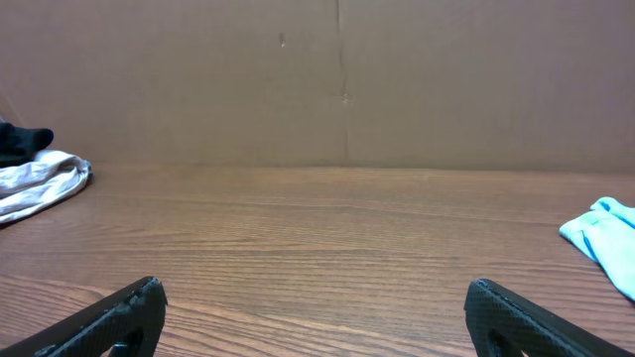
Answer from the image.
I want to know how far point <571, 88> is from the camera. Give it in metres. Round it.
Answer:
About 0.50 m.
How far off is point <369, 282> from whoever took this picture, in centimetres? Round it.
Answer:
About 36 cm.
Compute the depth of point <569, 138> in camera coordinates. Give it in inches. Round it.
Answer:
About 21 in.
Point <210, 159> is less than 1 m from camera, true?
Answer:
Yes.
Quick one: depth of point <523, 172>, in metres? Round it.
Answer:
About 0.56 m.
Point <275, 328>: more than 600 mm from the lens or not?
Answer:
No.
